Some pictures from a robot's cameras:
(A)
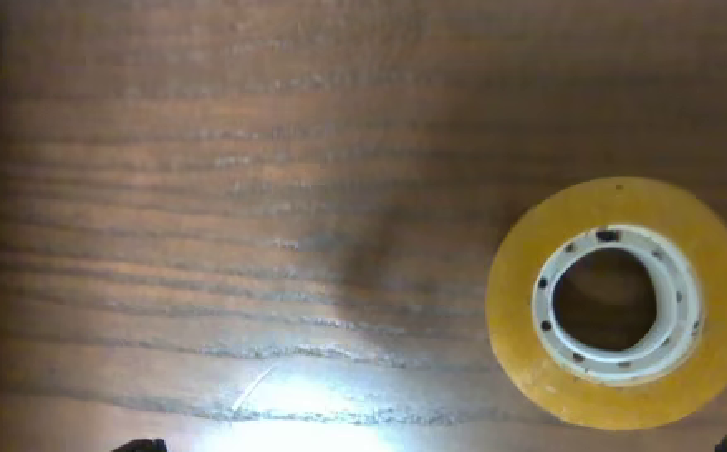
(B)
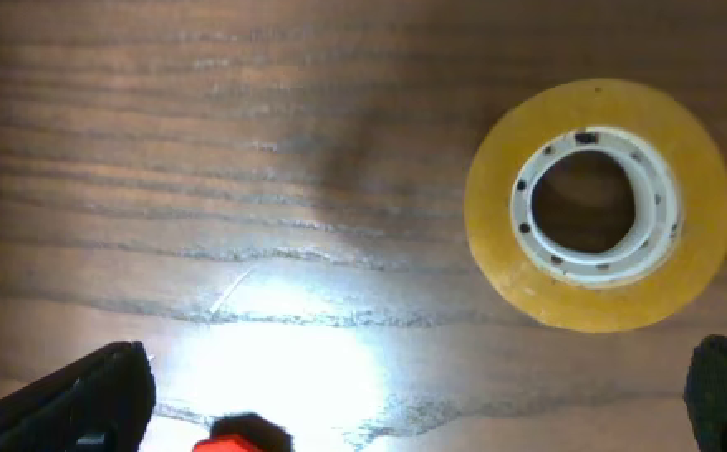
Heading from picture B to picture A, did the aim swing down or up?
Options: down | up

up

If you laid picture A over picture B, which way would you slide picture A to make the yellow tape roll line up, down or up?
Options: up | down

up

